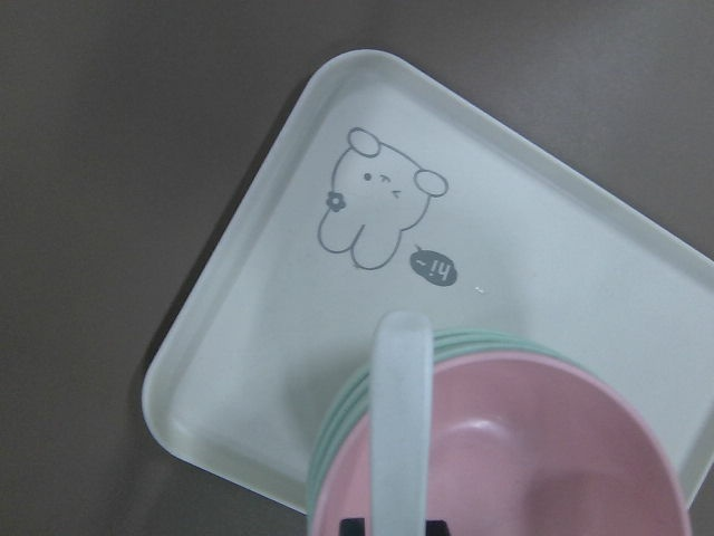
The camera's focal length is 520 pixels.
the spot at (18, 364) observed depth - 24.3 cm
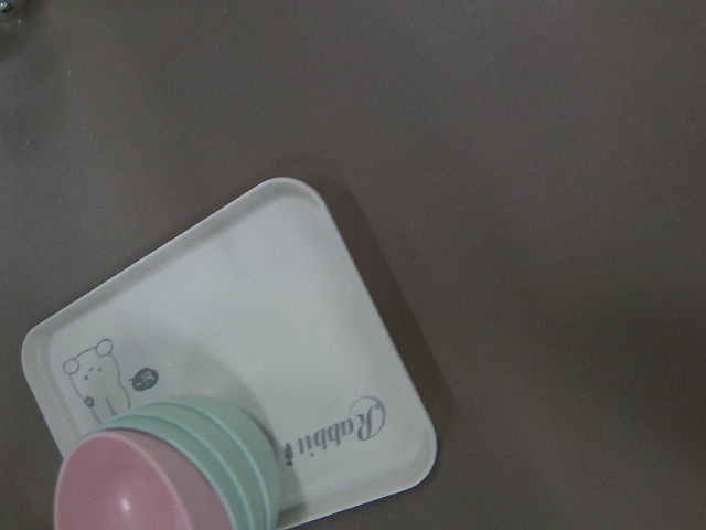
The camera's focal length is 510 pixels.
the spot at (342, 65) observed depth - 31.9 cm
